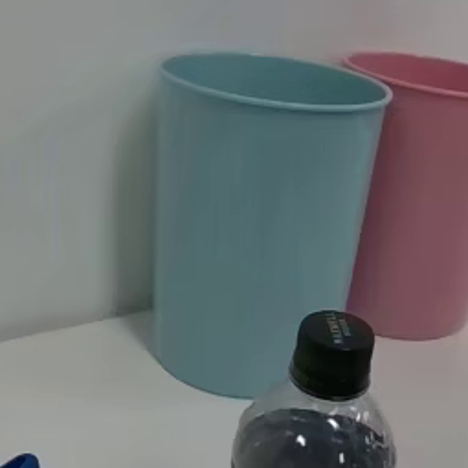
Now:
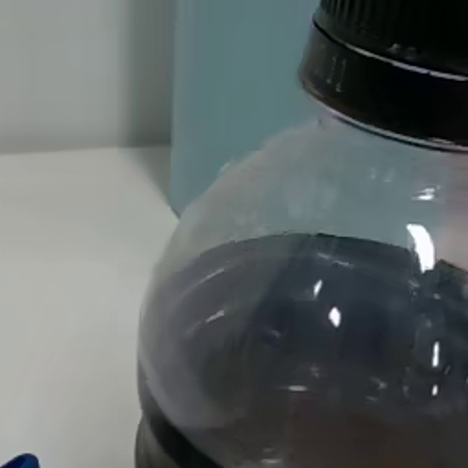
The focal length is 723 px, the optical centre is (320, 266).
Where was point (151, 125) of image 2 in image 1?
[129, 298]
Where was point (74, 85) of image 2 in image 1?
[77, 279]
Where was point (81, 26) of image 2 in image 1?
[82, 241]
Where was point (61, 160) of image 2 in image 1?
[71, 333]
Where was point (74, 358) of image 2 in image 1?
out of view
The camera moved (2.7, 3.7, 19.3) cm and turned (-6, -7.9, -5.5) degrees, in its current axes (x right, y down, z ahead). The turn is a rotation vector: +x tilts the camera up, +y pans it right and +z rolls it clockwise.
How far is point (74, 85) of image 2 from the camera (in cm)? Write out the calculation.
Match in image 1: (77, 279)
Lens distortion: small
Corrected for the turn = (77, 279) rotated by (6, 7.9, 5.5) degrees = (186, 186)
Disparity in x = 186 - 74 = 112 px
Pixels from centre = 186 - 320 = -134 px
Depth = (focal length * move right - pixels from centre * move ahead) / disparity = (723 * 2.7 - (-134) * 19.3) / 112 = (1952.1 - (-2586.2)) / 112 = 4538.3 / 112 = 40.5 cm
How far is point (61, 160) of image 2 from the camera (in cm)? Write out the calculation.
Match in image 1: (71, 333)
Lens distortion: small
Corrected for the turn = (71, 333) rotated by (6, 7.9, 5.5) degrees = (177, 237)
Disparity in x = 177 - 61 = 116 px
Pixels from centre = 177 - 320 = -143 px
Depth = (focal length * move right - pixels from centre * move ahead) / disparity = (723 * 2.7 - (-143) * 19.3) / 116 = (1952.1 - (-2759.9)) / 116 = 4712 / 116 = 40.6 cm
